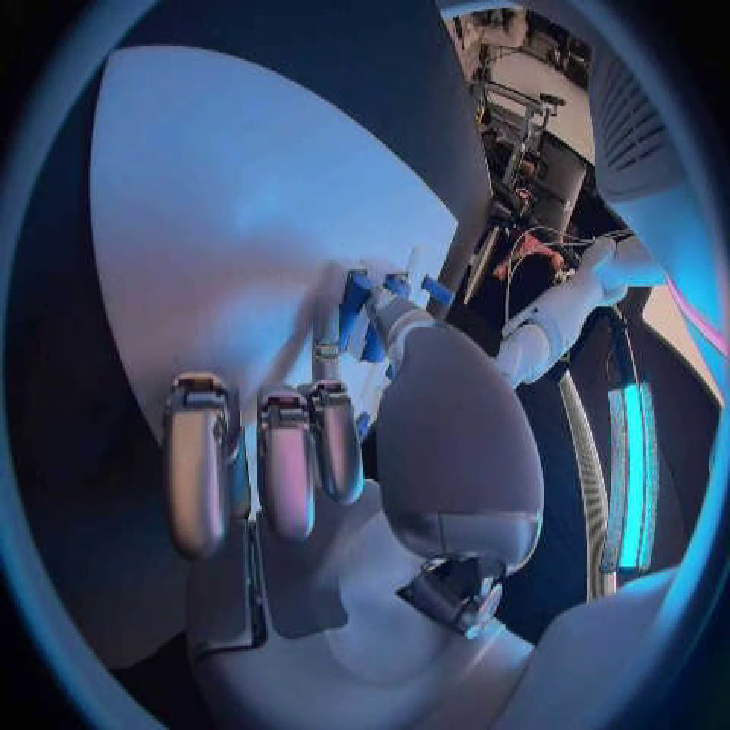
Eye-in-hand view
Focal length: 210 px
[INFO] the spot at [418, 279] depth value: 9.6in
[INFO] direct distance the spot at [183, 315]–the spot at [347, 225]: 3.7in
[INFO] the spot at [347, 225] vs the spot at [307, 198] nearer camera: the spot at [307, 198]
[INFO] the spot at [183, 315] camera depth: 2.4in
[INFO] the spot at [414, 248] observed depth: 7.8in
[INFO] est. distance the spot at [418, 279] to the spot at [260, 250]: 8.1in
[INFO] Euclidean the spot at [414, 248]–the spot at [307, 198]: 5.7in
